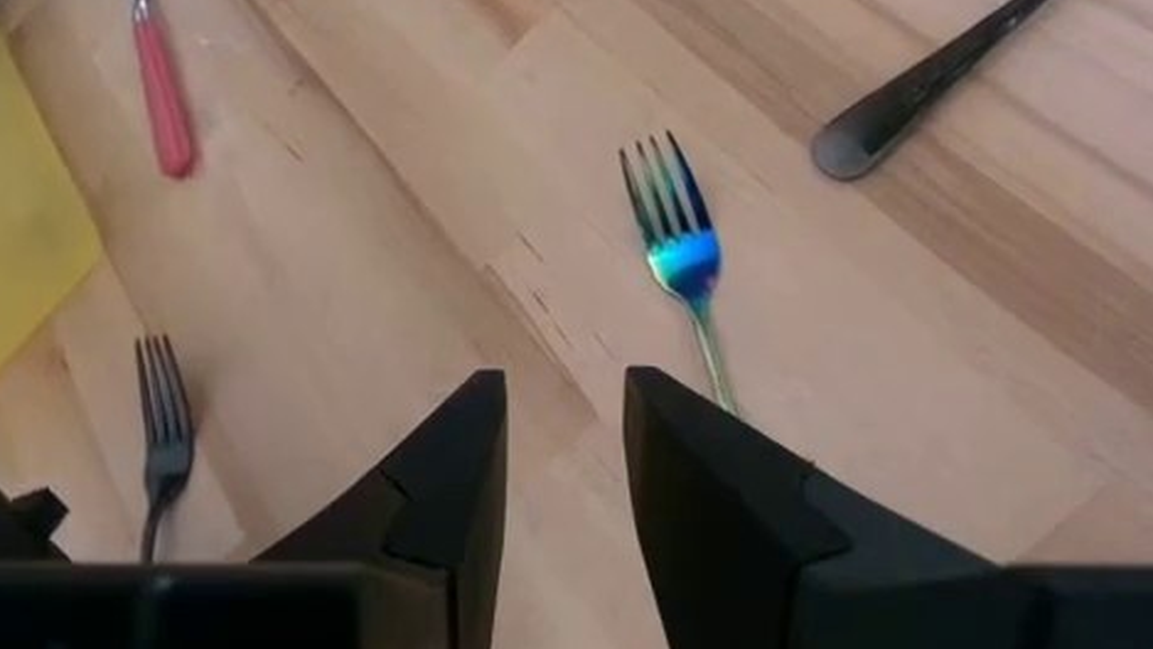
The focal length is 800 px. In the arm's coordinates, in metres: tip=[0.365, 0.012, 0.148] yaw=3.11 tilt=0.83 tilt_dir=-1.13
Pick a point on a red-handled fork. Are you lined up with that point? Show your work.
Red-handled fork: at (158, 55)
Going straight down, the gripper lands at: (760, 486)
Error right in the image ~ -0.275 m
Error up in the image ~ 0.222 m
Image right, in the arm's axes = (cos(yaw), sin(yaw)) = (cos(3.11), sin(3.11)) = (-1.000, 0.032)
Image up, in the arm's axes = (-sin(yaw), cos(yaw)) = (-0.032, -1.000)
Move = error right * image right + error up * image up = -0.275 * (-1.000, 0.032) + 0.222 * (-0.032, -1.000) = (0.268, -0.231) m
Target = tip + move = (0.365, 0.012) + (0.268, -0.231) = (0.633, -0.219) m
Distance to move = sqrt(0.268**2 + (-0.231)**2) = 0.354 m
Lined up (within 0.02 m)? 0.354 >= 0.02, so no
